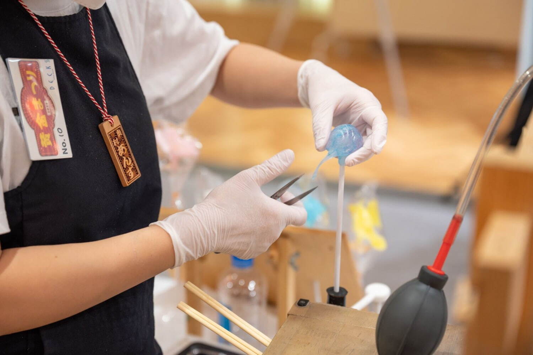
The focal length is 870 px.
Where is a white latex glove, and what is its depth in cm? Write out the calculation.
Position in the image: (235, 216)
Edge pixels: (174, 247), (289, 194)
Size in the image = sqrt((289 - 174)**2 + (247 - 194)**2) = 127 px
Actual size ~ 15.2 cm
Distance from the camera = focal length * actual size / size in the image = 870 * 15.2 / 127 = 104.1 cm
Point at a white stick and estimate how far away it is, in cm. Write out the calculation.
Position in the image: (339, 227)
Edge pixels: (336, 291), (342, 165)
Size in the image = sqrt((342 - 336)**2 + (291 - 165)**2) = 126 px
Actual size ~ 15.2 cm
Distance from the camera = focal length * actual size / size in the image = 870 * 15.2 / 126 = 105.0 cm
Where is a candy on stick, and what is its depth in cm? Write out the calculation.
Position in the image: (340, 150)
Edge pixels: (335, 303), (345, 124)
Size in the image = sqrt((345 - 335)**2 + (303 - 124)**2) = 179 px
Actual size ~ 21.6 cm
Distance from the camera = focal length * actual size / size in the image = 870 * 21.6 / 179 = 105.0 cm
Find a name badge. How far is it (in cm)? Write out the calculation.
Position in the image: (40, 108)
Edge pixels: (27, 59), (54, 158)
Size in the image = sqrt((54 - 27)**2 + (158 - 59)**2) = 103 px
Actual size ~ 11.5 cm
Distance from the camera = focal length * actual size / size in the image = 870 * 11.5 / 103 = 97.1 cm
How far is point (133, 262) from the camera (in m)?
0.978
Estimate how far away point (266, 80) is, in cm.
125.8
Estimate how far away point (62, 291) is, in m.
0.949
